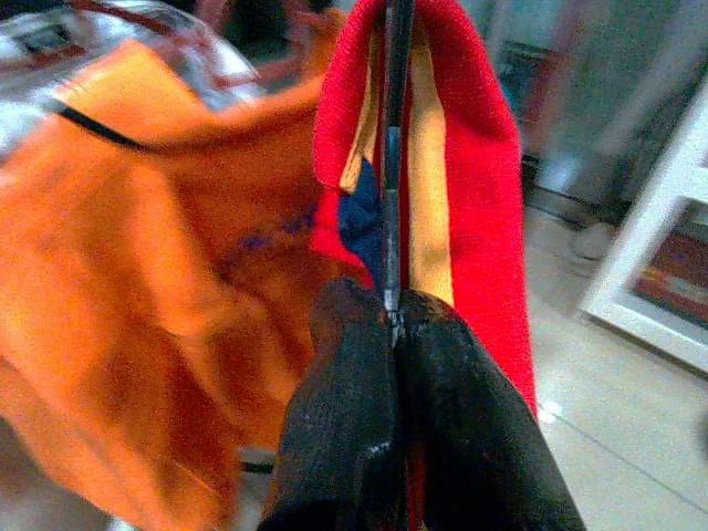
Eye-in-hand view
Input: need distance the point at 385,282 to the point at 117,262
Options: 35.1 centimeters | 109.6 centimeters | 62.0 centimeters | 19.9 centimeters
Output: 19.9 centimeters
Input: Please compare the point at 309,377 and the point at 117,262 and say which is nearer to the camera.
Options: the point at 309,377 | the point at 117,262
Output: the point at 309,377
Input: Guess how far the point at 93,361 is from the lens.
Options: 23.6 centimeters | 16.9 centimeters
Output: 23.6 centimeters
Input: What is the direct line distance between the point at 367,29 and the point at 110,180?
Options: 17.4 centimeters | 74.6 centimeters | 36.0 centimeters
Output: 17.4 centimeters
Input: The point at 607,299 and the point at 110,180: which is further from the camera?
Options: the point at 110,180 | the point at 607,299
Output: the point at 607,299
Input: Give me the range from the camera to the point at 385,282.
Options: 9.8 centimeters | 36.2 centimeters | 18.9 centimeters
Output: 9.8 centimeters
Input: What is the distance between the camera and the point at 367,29?
Options: 3.9 centimeters | 11.1 centimeters | 5.6 centimeters | 7.9 centimeters
Output: 11.1 centimeters
